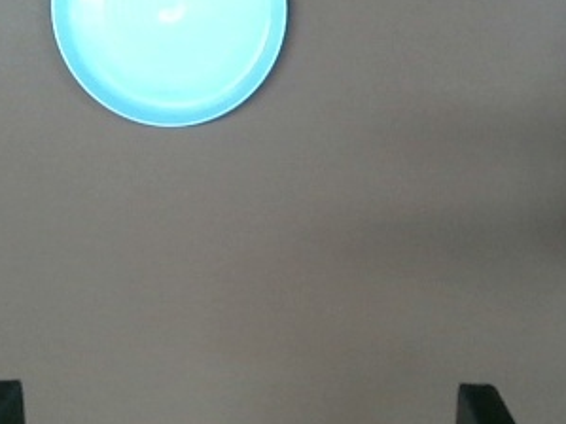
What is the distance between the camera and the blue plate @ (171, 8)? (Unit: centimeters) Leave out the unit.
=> 57.8
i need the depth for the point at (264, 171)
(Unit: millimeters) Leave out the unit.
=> 616
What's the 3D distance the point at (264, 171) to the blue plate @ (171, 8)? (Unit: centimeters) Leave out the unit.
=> 15.3
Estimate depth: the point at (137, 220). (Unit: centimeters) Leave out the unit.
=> 62.7
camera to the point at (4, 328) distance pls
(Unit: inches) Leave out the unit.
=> 25.7
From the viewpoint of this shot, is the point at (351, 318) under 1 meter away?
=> yes
